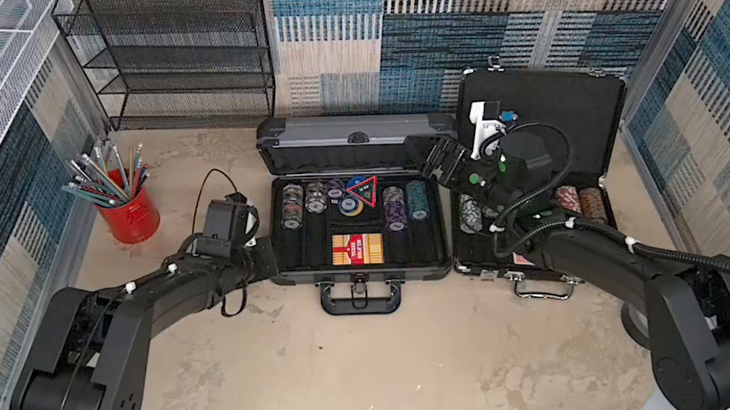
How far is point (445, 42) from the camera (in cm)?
112.5
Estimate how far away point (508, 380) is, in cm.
86.8
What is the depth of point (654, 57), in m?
1.114
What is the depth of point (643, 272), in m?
0.534
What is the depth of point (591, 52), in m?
1.146
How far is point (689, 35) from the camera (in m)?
1.036
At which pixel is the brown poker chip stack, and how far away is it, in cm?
(594, 214), 101.3 cm
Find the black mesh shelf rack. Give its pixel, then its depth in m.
(163, 47), 1.121 m
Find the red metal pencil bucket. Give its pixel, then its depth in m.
(136, 220), 0.979 m
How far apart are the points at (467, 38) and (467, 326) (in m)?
0.573
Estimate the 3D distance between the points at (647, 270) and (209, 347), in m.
0.668
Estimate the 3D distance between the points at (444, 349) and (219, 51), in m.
0.725
